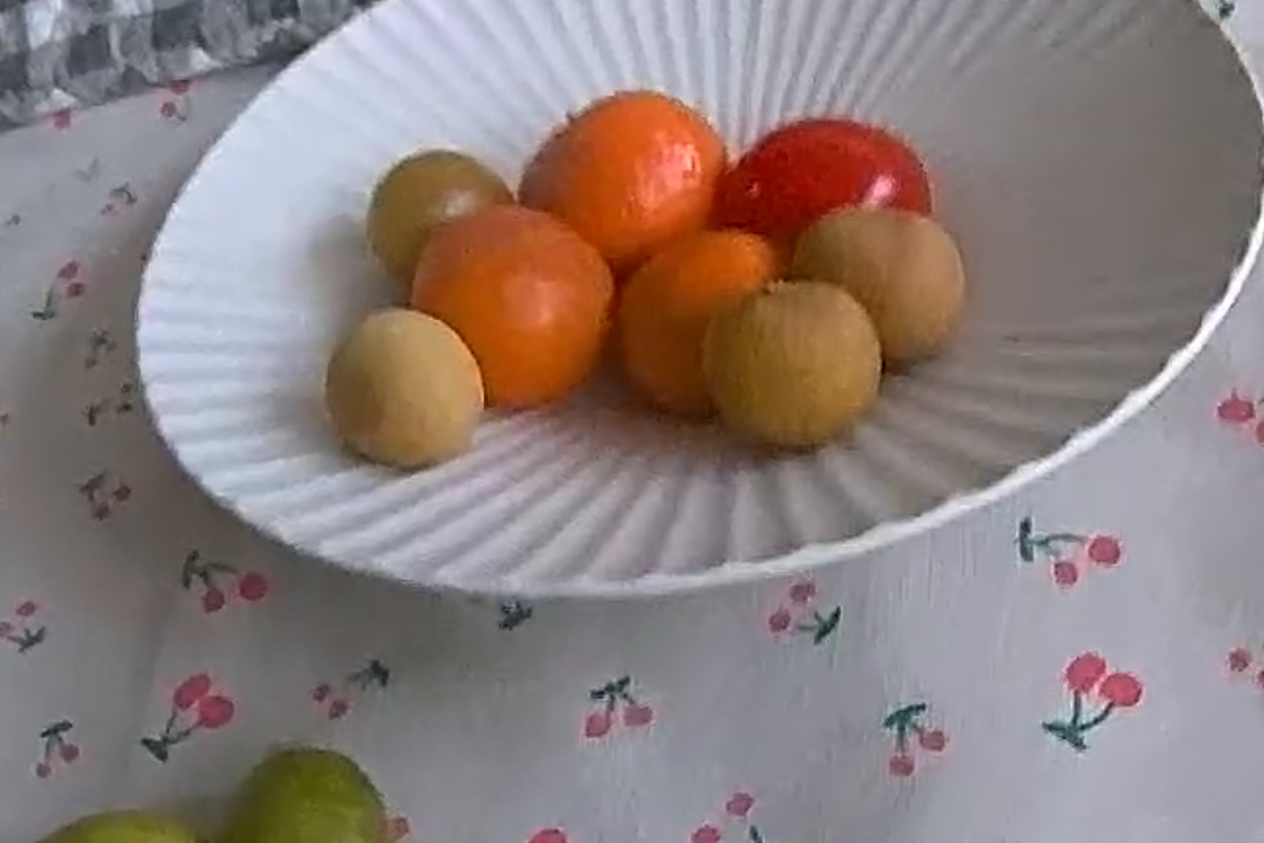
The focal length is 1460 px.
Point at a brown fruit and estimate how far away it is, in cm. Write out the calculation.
Position in the image: (902, 264)
Endpoints: (826, 215), (952, 329)
Apparent size = sqrt((952 - 826)**2 + (329 - 215)**2) = 170 px
Real size ~ 2.8 cm
Depth = focal length * real size / apparent size = 1460 * 2.8 / 170 = 24.0 cm
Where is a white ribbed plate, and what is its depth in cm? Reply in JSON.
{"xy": [1087, 116], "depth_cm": 24.9}
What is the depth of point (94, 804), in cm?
25.4
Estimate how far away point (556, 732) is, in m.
0.23
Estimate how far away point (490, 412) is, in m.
0.26
